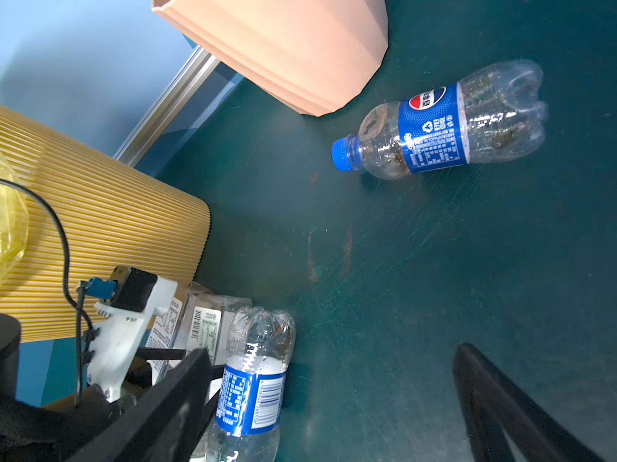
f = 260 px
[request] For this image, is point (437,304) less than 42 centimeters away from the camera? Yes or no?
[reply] yes
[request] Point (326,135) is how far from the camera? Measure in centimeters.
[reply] 31.1 centimeters
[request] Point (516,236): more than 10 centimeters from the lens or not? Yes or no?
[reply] yes
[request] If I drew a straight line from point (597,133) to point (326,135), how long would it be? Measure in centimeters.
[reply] 23.6 centimeters
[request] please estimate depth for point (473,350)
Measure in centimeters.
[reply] 8.5 centimeters
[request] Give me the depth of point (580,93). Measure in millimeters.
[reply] 168 millimeters
